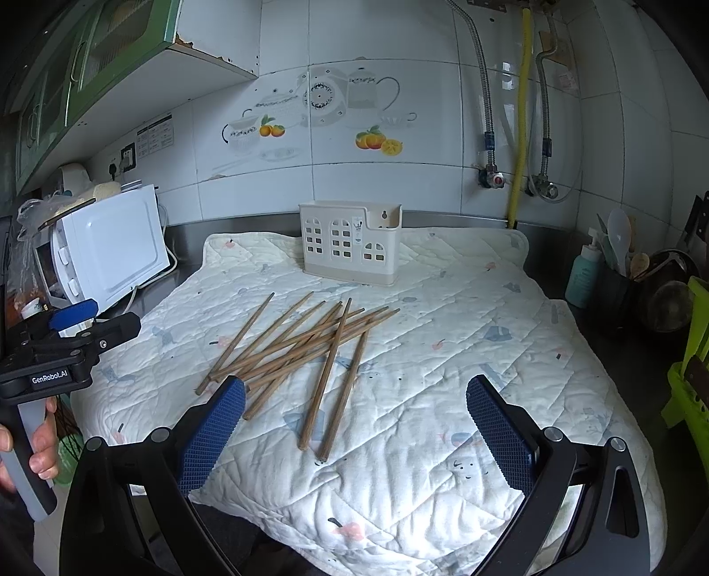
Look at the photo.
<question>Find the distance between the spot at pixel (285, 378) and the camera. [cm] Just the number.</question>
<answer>29.6</answer>
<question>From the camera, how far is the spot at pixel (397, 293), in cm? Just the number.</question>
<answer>46.9</answer>
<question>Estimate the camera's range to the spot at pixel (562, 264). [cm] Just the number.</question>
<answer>53.0</answer>
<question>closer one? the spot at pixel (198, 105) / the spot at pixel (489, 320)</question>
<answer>spot at pixel (489, 320)</answer>
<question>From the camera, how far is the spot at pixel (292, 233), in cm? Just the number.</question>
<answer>61.1</answer>
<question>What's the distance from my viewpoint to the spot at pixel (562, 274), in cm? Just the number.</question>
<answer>53.0</answer>
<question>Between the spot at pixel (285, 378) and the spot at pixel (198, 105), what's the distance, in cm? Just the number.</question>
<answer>70.7</answer>
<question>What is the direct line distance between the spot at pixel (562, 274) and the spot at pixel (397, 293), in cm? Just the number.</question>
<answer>45.0</answer>
